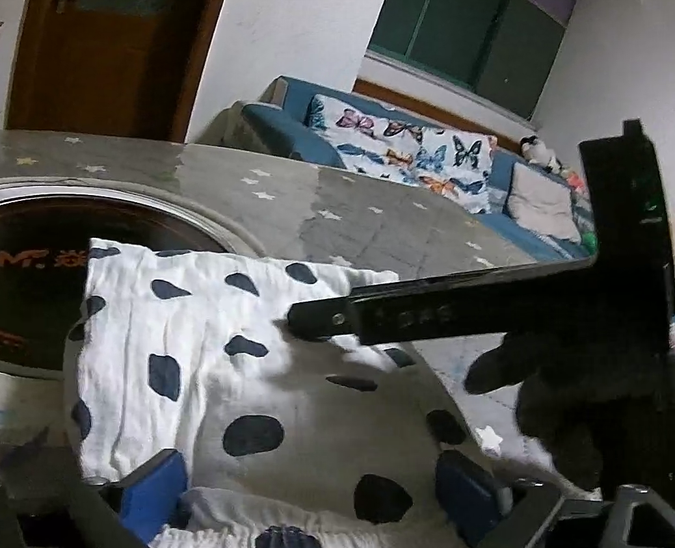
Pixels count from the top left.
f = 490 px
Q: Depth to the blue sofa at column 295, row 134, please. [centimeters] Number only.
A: 162.3
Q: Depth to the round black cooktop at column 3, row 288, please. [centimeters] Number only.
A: 22.9
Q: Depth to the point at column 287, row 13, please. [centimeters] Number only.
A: 203.4
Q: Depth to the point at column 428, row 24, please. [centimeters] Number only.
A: 303.0
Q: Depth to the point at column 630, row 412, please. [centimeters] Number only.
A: 18.4
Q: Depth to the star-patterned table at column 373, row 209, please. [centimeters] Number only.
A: 58.8
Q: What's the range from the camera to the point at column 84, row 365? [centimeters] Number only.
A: 15.4
